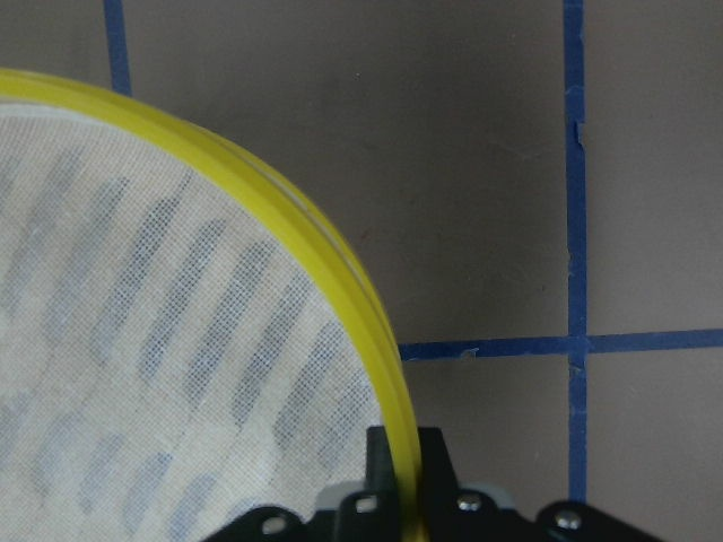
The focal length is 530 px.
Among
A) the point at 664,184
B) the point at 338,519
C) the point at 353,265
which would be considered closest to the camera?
the point at 338,519

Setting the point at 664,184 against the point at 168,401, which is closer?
the point at 168,401

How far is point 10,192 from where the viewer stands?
14.8cm

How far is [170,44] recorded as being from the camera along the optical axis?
0.908 ft

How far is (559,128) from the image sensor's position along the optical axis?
10.76 inches

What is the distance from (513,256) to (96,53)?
24.8 centimetres

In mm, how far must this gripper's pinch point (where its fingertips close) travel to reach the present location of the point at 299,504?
34

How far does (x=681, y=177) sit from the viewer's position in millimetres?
274

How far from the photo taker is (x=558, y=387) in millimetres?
292

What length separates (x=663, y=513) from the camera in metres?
0.300

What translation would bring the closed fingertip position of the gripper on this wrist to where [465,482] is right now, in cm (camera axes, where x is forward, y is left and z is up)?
(14.2, -4.7, -6.4)

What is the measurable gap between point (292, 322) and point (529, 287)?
173 mm

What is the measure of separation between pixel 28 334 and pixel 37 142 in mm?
57

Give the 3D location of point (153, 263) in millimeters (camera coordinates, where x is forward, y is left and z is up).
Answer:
(153, 62, 2)

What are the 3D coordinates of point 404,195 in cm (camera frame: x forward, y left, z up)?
(28.1, -2.2, 4.0)

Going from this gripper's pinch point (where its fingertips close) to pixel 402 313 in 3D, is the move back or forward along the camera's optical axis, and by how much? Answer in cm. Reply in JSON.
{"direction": "forward", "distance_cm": 12.9}

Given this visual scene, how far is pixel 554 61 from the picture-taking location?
0.269m

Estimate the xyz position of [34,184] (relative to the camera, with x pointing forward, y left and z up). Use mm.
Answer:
(148, 93, 24)

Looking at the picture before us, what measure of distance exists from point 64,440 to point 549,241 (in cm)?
23.6

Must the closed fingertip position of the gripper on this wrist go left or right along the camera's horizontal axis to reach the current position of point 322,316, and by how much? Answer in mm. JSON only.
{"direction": "left", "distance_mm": 24}

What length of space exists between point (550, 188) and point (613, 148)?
38 millimetres

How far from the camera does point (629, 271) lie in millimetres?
282

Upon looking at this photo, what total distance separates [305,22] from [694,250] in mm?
237

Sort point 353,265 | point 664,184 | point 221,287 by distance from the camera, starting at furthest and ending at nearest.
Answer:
point 664,184, point 221,287, point 353,265

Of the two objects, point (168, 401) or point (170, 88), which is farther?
point (170, 88)

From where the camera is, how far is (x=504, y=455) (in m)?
0.299

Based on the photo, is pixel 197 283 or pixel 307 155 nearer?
pixel 197 283
